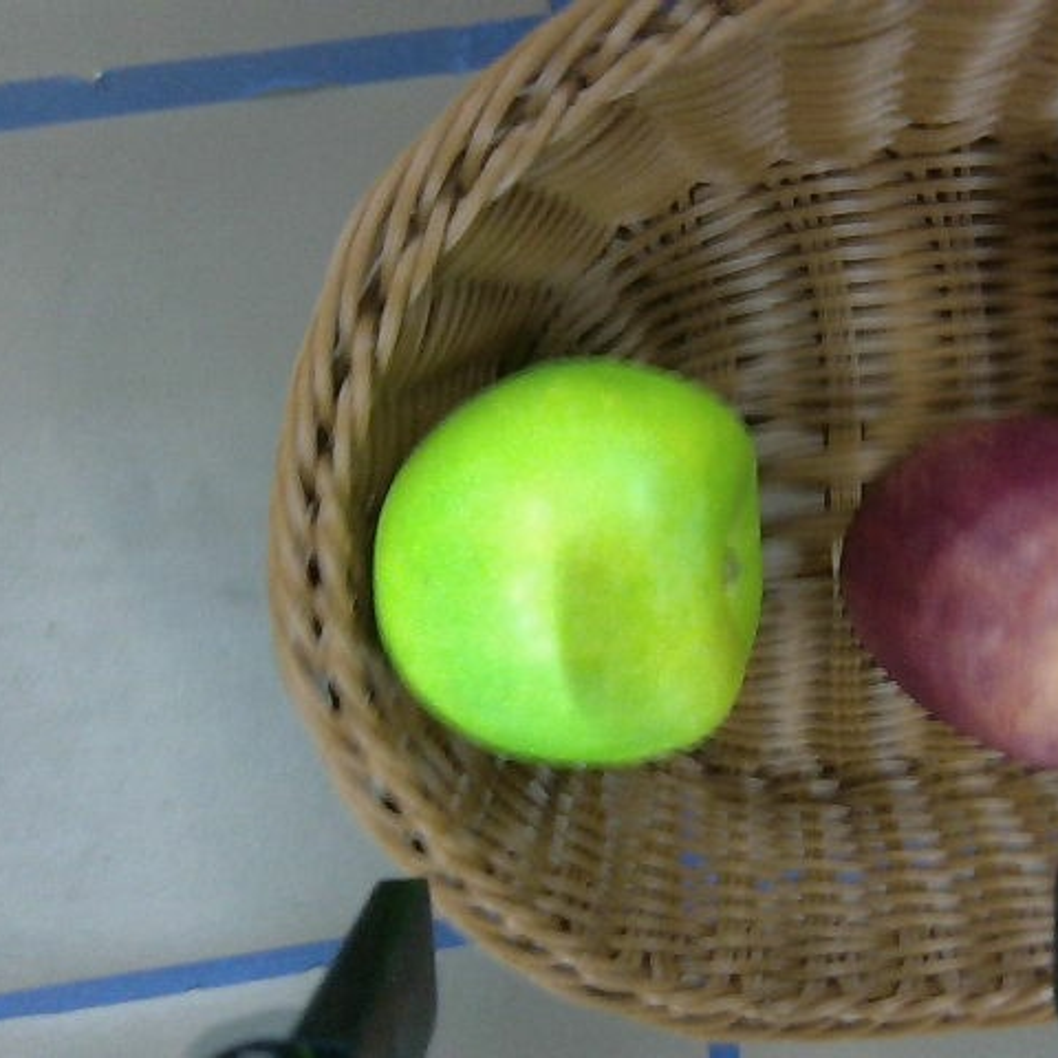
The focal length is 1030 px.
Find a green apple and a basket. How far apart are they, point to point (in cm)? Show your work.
Green apple: pixel (569, 563), depth ≈ 18.8 cm
Basket: pixel (616, 131), depth ≈ 19.4 cm
Difference in the image plane ≈ 8.2 cm
Depth difference = 19.4 - 18.8 = 0.6 cm
Distance = √(difference in the image plane² + depth difference²) = √(8.2² + 0.6²) = 8.2 cm
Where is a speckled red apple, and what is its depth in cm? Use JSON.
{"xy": [1043, 591], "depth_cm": 20.5}
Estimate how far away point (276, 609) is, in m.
0.198
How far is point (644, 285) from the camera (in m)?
0.244
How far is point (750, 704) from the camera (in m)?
0.272
